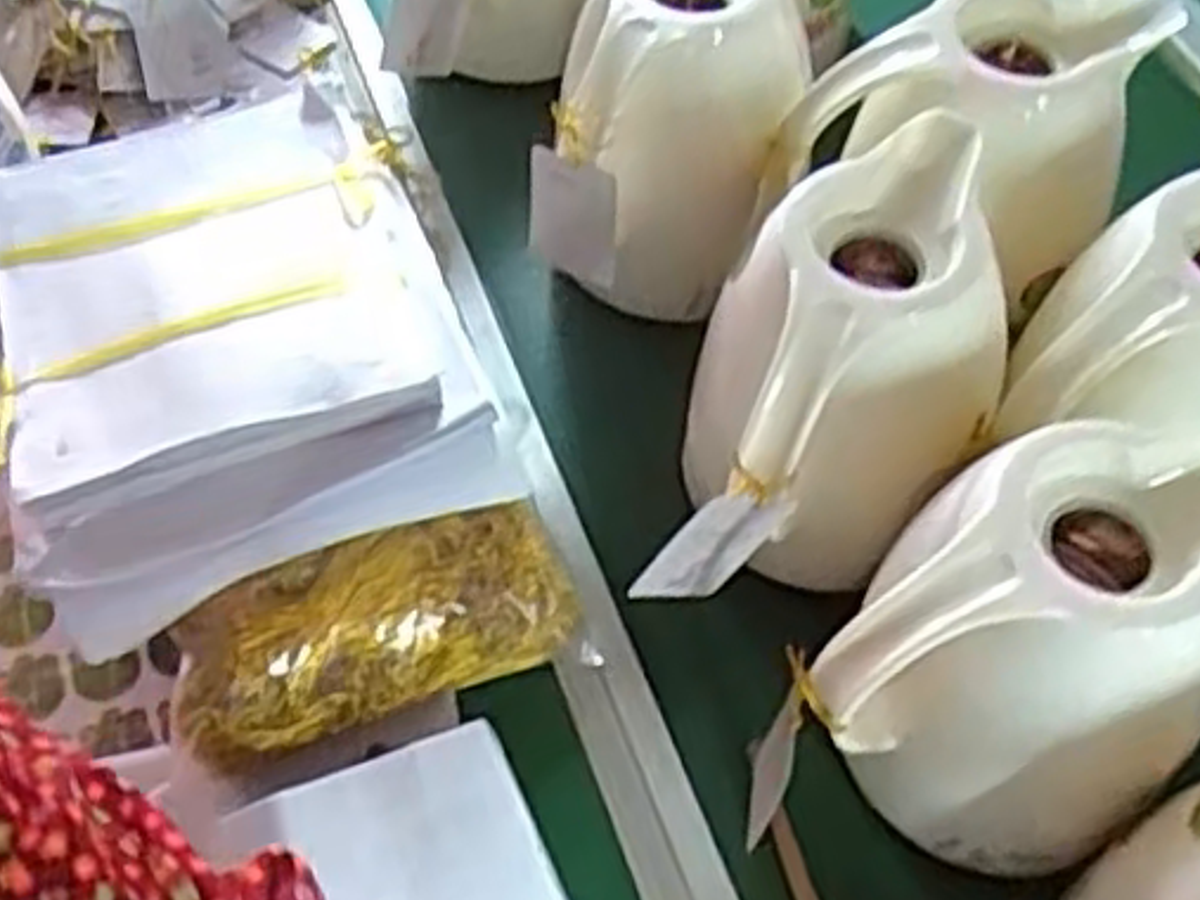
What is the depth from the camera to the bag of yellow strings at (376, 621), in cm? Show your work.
Edge pixels: (172, 703), (560, 560)
Physical size across the view: about 20.0 cm
Apparent size = sqrt((560 - 172)^2 + (703 - 560)^2) = 414 px
Focal length: about 1390 px
Distance = focal length * physical size / apparent size = 1390 * 20.0 / 414 = 67.1 cm
